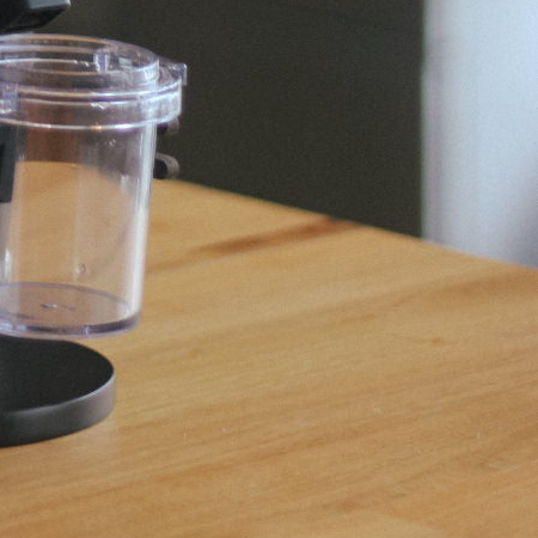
Let me know the depth of point x=484, y=343. Measure in cm. Just the number.

118.2

camera to the clear plastic grounds cup distance pls
Measure in cm. Just the number.

107.8

For this image, determine the depth of point x=29, y=273. Measure in cm. Just the number.

111.2

is the camera less than 70 cm away from point x=84, y=450
True or false?

False

distance camera point x=128, y=408
Measure in cm. Just the number.

113.0

Estimate how far the clear plastic grounds cup located at x=52, y=179 lies from point x=484, y=343 in the physical scene. Measure in cm. Just the number.

18.6

